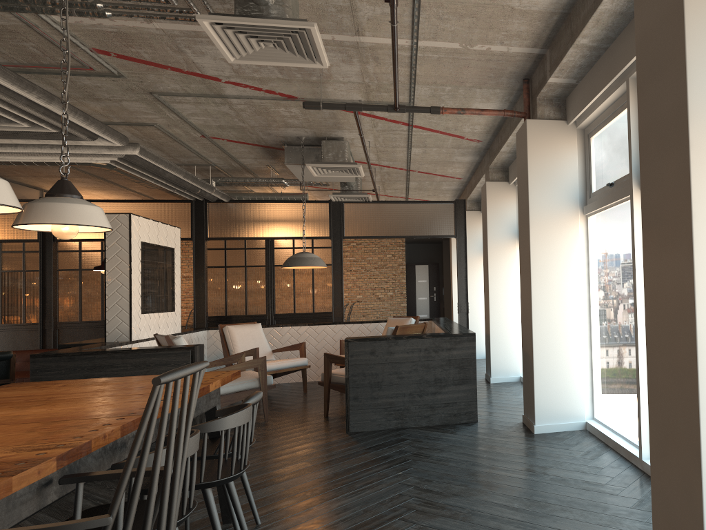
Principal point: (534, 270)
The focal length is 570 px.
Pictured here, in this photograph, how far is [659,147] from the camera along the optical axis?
241 centimetres

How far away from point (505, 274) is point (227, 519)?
16.1ft

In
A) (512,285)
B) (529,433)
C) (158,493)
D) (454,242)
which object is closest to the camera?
(158,493)

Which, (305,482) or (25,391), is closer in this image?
(25,391)

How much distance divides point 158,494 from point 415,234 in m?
7.87

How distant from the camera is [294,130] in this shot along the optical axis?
652 cm

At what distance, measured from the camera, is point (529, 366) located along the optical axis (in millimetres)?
5005

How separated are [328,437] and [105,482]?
154cm

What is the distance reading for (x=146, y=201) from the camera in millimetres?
8494

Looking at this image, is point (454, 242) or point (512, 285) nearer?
point (512, 285)

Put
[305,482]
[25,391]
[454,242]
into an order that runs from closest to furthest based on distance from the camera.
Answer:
[25,391] → [305,482] → [454,242]

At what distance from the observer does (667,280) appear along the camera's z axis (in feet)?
7.75

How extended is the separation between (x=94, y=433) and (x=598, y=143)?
153 inches

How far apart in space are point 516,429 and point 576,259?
1.56 meters

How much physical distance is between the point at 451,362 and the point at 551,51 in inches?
111

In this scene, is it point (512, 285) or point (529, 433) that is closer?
point (529, 433)

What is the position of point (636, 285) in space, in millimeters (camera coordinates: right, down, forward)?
(676, 97, 3808)

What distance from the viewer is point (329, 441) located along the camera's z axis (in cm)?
479

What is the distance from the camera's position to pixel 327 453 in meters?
4.43

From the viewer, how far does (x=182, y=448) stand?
5.15ft

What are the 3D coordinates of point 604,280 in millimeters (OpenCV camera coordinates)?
(571, 79, 4672)

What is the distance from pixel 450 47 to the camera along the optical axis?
444 centimetres

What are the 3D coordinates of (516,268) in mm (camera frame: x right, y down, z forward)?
(-253, -36, 7691)
